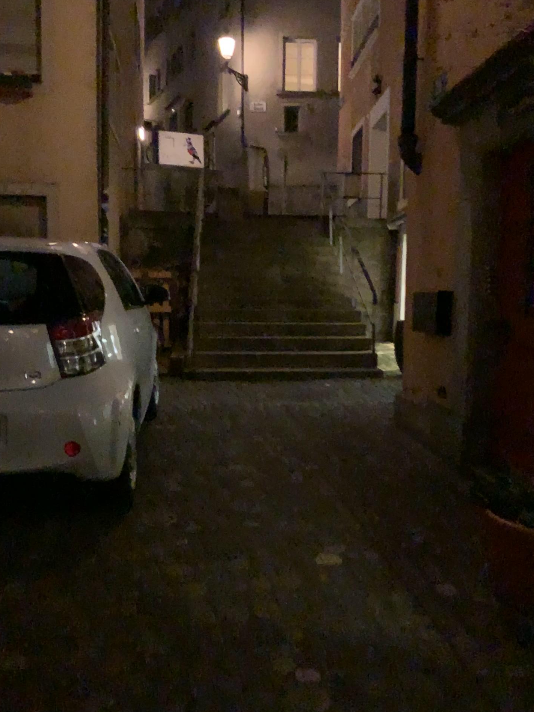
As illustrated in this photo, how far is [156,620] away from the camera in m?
2.26

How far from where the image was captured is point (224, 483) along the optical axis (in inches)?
142

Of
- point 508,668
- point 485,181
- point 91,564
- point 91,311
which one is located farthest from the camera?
point 485,181

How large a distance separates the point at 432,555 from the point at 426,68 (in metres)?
3.34

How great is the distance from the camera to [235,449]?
14.1 ft

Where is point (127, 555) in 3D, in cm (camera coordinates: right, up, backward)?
(-63, -91, -273)

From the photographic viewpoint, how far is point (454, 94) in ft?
7.56

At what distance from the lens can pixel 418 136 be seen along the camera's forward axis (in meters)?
4.48

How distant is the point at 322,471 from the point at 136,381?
1712mm

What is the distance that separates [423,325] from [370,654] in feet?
9.15

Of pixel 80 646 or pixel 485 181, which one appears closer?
pixel 80 646

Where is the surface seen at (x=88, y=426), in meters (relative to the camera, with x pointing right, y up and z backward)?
(-0.83, -0.33, -2.79)

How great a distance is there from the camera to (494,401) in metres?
3.75

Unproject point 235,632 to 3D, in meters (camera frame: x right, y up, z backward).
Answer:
(-0.12, -1.00, -2.19)

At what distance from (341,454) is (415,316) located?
124cm

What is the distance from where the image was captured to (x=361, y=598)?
2393 mm

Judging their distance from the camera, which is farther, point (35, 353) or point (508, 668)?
point (35, 353)

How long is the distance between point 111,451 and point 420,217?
290 cm

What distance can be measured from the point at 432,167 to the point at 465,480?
220 cm

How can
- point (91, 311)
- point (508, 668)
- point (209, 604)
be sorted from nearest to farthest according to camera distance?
point (508, 668) → point (209, 604) → point (91, 311)

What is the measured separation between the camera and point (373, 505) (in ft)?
10.8

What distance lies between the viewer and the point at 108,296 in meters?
3.26
